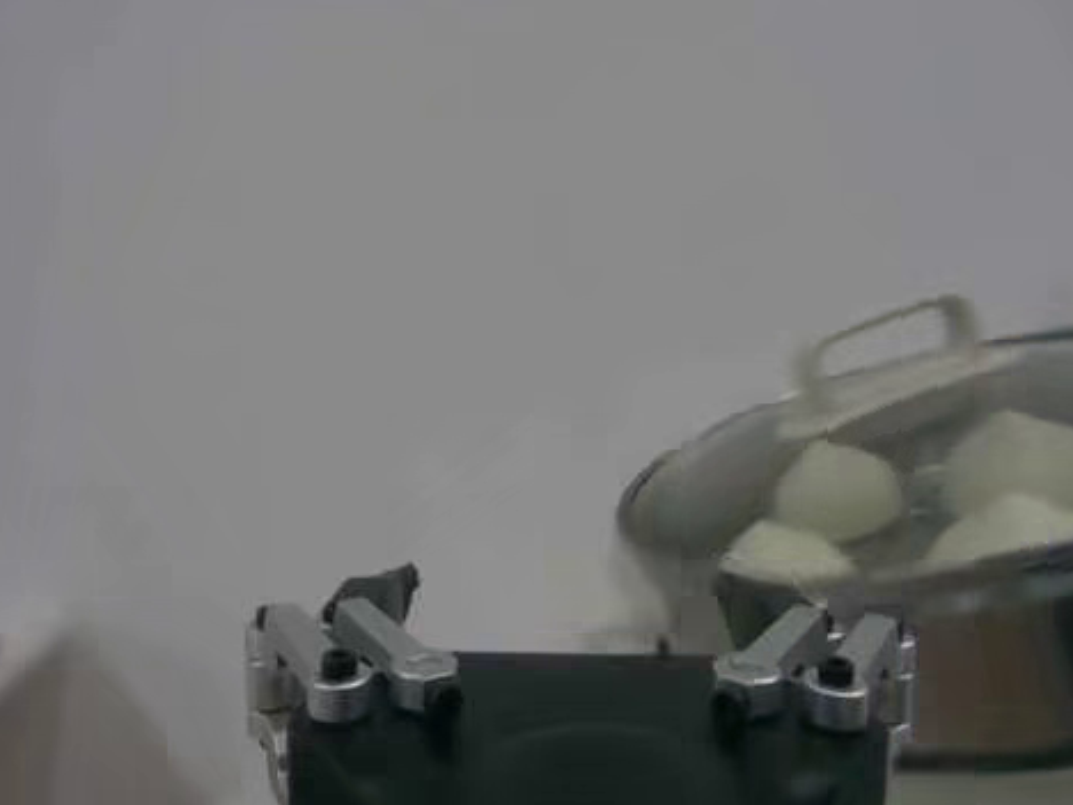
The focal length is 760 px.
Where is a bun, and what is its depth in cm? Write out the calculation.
Pixel: (837, 487)
Edge pixels: (786, 473), (897, 515)
Apparent span = sqrt((897 - 786)^2 + (515 - 473)^2) = 119 px
Actual span: about 6.4 cm
Distance from the camera = focal length * actual span / apparent span = 760 * 6.4 / 119 = 40.9 cm
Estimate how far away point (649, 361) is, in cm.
67.8
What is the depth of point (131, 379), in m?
0.66
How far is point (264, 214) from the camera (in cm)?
64.4
